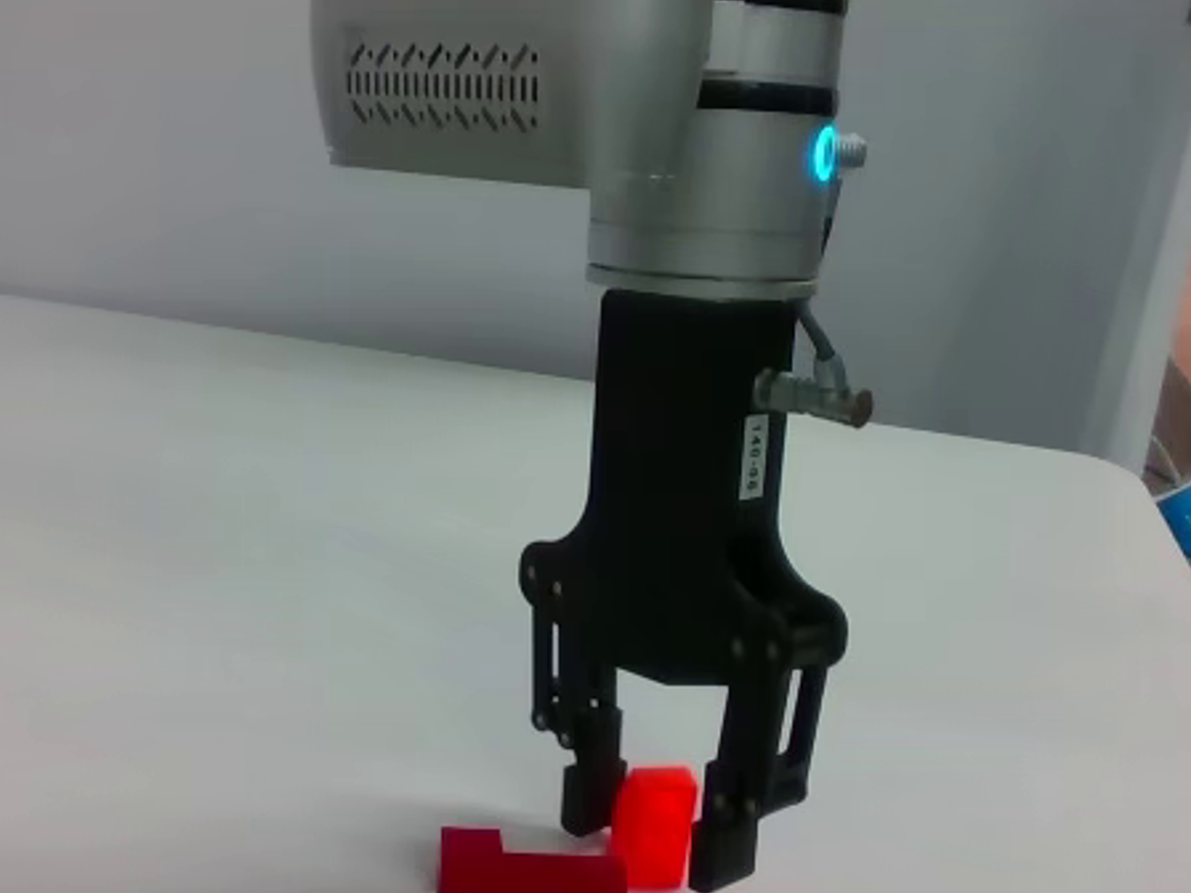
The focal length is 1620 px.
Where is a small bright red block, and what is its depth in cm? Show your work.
Location: (655, 825)
Opposite edges: (655, 766), (655, 891)
Size in pixels = 891 - 766 = 125 px
True size: about 3.4 cm
Distance from the camera = focal length * true size / size in pixels = 1620 * 3.4 / 125 = 44.1 cm
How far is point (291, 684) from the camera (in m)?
0.505
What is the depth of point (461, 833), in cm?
41.5
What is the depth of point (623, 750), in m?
0.489
